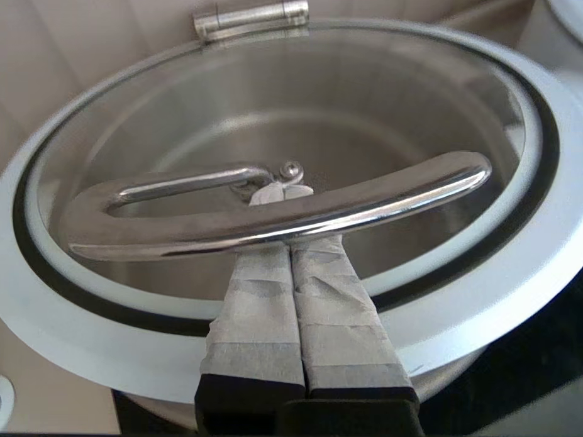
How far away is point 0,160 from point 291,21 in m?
0.335

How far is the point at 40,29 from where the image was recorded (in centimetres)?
35.0

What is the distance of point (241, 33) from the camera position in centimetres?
39.6

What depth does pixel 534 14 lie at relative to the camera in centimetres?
42.9

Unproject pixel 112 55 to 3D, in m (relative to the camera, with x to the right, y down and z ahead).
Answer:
(-0.180, -0.164, 0.395)

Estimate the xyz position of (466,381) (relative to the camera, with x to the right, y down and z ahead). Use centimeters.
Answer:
(13.1, 12.2, 31.8)

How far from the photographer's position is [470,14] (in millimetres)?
554

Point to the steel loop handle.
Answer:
(281, 209)

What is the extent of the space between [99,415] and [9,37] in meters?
0.337

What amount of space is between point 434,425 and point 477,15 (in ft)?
1.626

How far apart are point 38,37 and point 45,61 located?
2.3 centimetres

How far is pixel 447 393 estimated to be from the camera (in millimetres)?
314

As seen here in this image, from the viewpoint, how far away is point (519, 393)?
313mm

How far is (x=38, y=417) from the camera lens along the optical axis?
31.2 cm

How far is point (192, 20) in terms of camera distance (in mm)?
410
